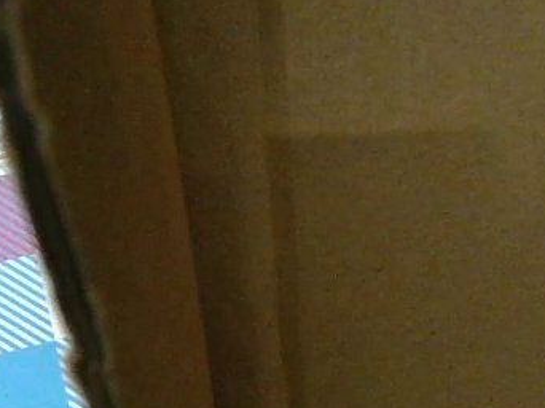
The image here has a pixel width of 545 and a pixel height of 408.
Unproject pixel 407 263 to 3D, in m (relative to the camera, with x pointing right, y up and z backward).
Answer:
(0.026, -0.012, -0.123)

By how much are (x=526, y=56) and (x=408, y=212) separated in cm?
3.4

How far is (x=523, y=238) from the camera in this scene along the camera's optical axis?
131mm

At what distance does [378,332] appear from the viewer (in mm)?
126

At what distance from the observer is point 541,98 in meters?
0.122

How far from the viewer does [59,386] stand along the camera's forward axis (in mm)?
556

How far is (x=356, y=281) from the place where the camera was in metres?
0.121

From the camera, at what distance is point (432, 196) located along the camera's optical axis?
0.122 meters

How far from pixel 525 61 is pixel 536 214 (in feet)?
0.102

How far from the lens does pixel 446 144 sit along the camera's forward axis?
11.9cm

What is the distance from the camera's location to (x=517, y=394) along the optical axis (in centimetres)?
14.3

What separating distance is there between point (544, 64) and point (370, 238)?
4.3 cm

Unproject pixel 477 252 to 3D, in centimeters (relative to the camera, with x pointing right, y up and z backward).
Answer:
(4.0, -1.0, -12.8)

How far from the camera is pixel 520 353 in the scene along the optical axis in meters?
0.140

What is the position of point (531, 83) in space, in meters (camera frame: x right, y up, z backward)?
(0.046, 0.021, -0.120)
